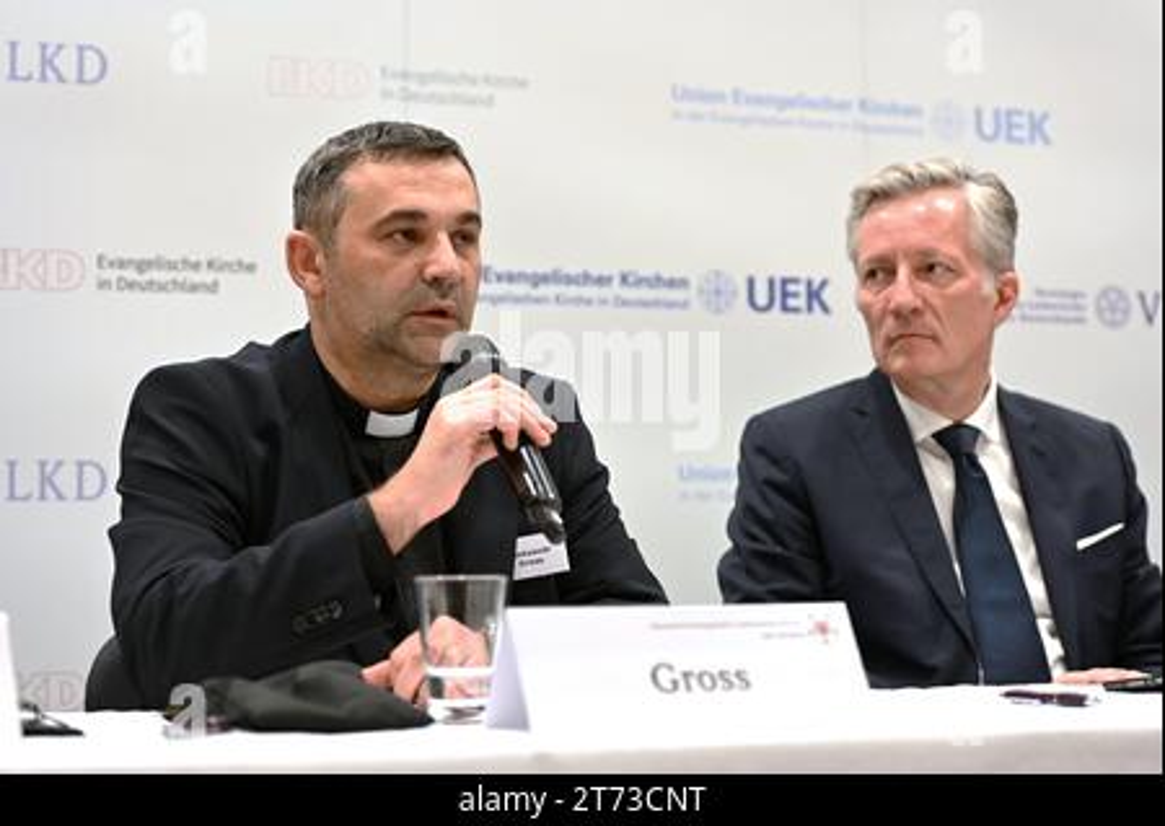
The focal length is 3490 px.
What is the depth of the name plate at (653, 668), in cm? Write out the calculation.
Opposite edges: (493, 675), (864, 670)
Real size ≈ 27.2 cm
Size in the image = sqrt((864 - 493)^2 + (675 - 670)^2) = 371 px
Depth = focal length * real size / size in the image = 3490 * 27.2 / 371 = 255.9 cm
